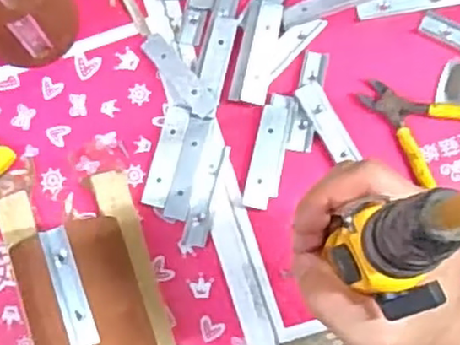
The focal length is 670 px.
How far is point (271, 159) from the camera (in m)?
0.500
